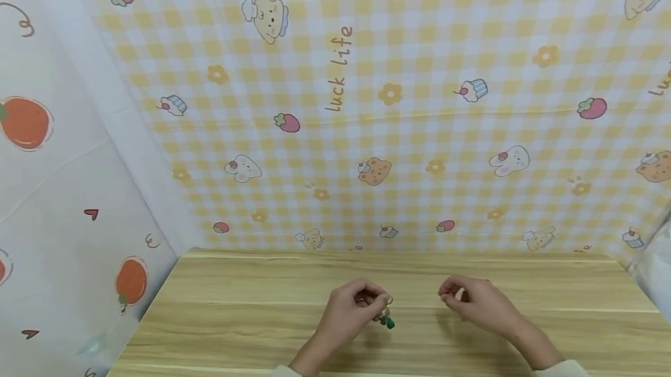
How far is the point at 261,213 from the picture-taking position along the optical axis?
2.441 ft

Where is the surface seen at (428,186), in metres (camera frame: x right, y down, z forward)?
(0.188, -0.004, 0.672)

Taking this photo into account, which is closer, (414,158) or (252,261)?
(414,158)

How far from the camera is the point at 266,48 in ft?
1.670

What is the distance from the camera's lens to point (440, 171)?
64.9cm

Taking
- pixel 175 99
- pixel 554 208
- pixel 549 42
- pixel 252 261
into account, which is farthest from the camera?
pixel 252 261

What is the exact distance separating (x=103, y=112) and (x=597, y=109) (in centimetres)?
82.9

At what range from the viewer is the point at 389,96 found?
0.556 m

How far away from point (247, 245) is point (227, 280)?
102 mm

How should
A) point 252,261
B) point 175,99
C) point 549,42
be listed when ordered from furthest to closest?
point 252,261 → point 175,99 → point 549,42

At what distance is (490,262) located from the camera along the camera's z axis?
747 mm

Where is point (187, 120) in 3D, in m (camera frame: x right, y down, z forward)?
(-0.266, -0.136, 0.605)

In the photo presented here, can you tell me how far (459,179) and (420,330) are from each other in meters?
0.325

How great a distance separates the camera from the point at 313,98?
556 mm

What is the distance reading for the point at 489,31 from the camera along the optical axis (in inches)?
19.53

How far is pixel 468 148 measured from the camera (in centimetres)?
61.4

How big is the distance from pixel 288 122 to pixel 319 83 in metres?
0.094

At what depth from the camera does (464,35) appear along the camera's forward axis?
1.642ft

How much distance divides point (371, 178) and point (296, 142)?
0.164m

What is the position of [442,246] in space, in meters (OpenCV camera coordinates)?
(0.243, 0.147, 0.755)

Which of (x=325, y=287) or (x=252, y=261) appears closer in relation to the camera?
(x=325, y=287)

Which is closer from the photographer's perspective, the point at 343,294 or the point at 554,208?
the point at 343,294

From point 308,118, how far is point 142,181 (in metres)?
0.375
